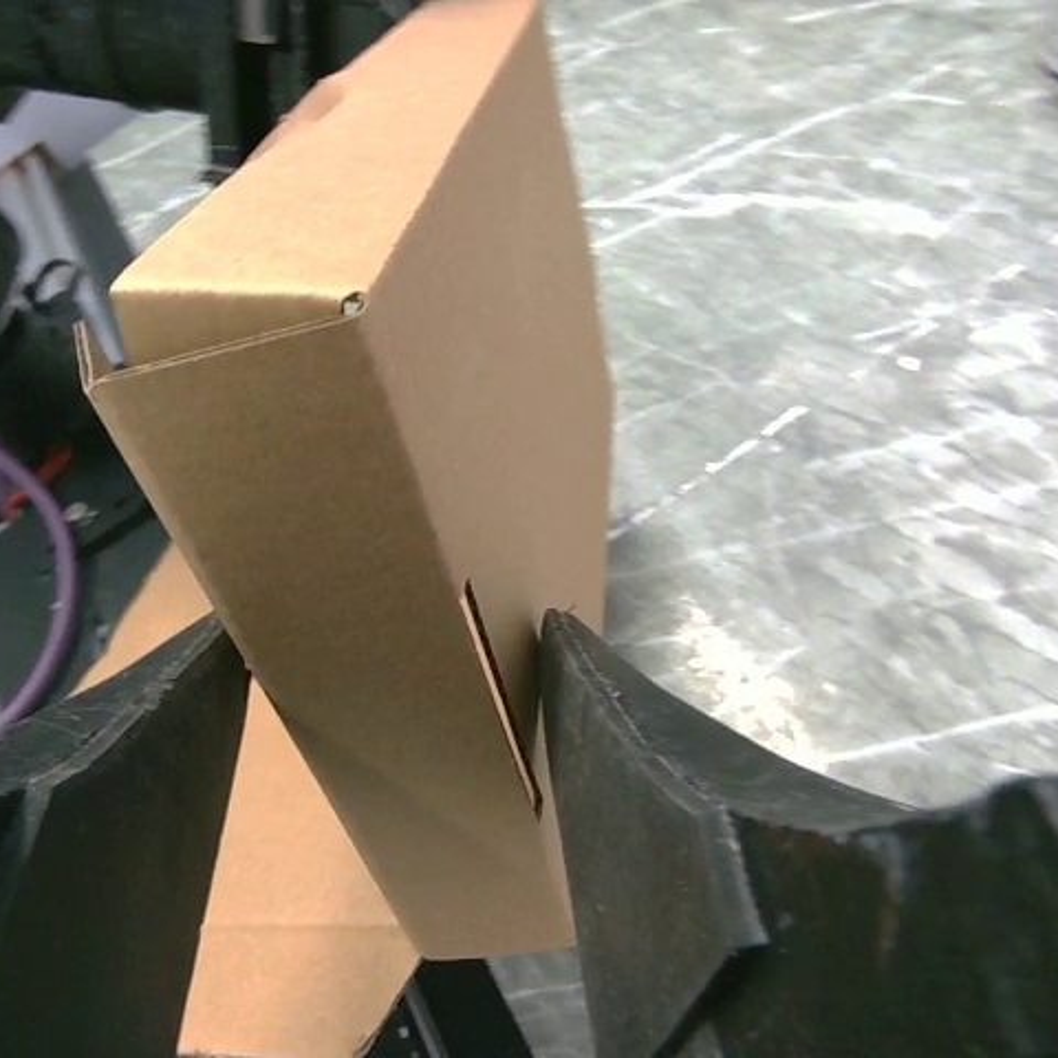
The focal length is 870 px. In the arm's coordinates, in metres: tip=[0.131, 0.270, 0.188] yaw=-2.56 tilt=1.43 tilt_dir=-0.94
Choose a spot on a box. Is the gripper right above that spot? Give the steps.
Box: at (358, 402)
Spot straight below the gripper: (390, 631)
Error right in the picture ≈ 0.019 m (measured parallel to the ground, though from here the point appears left of the landing spot)
Error up in the picture ≈ 0.000 m
Picture right, in the arm's axes = (cos(yaw), sin(yaw)) = (cos(-2.56), sin(-2.56)) = (-0.836, -0.549)
Picture up, in the arm's axes = (-sin(yaw), cos(yaw)) = (0.549, -0.836)
Move = error right · picture right + error up · picture up = 0.019 · (-0.836, -0.549) + 0.000 · (0.549, -0.836) = (-0.016, -0.010) m
New position = tip + move = (0.131, 0.270) + (-0.016, -0.010) = (0.115, 0.260) m
Length of the move = √((-0.016)² + (-0.010)²) = 0.019 m
Lined up (within 0.02 m)? 0.019 < 0.02, so yes
